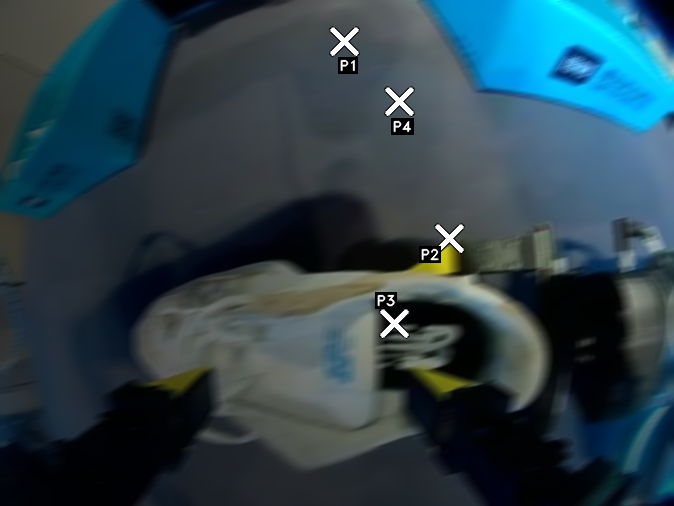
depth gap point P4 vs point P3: 2.2 inches
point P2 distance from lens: 8.0 inches
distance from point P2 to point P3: 3.4 inches
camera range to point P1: 9.3 inches
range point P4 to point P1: 4.4 inches
